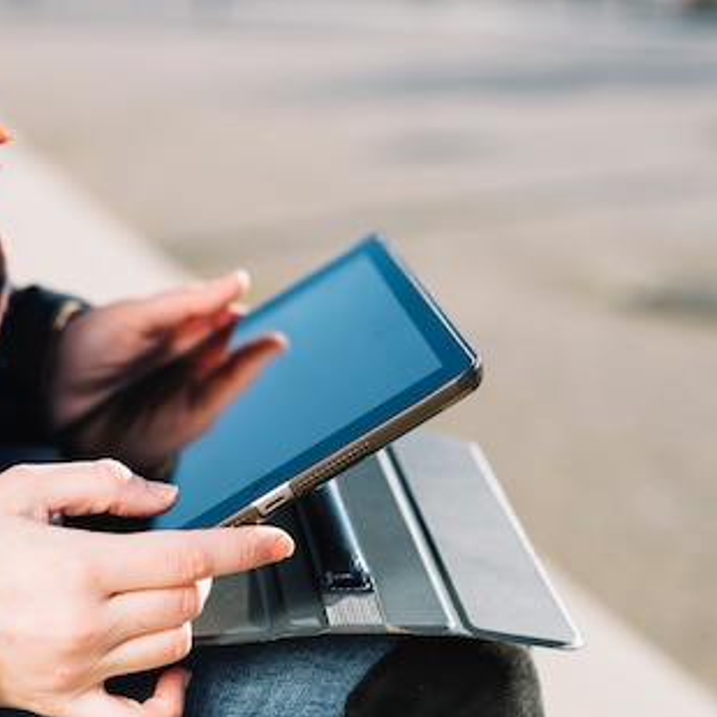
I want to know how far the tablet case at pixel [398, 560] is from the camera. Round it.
Around 1.2 m
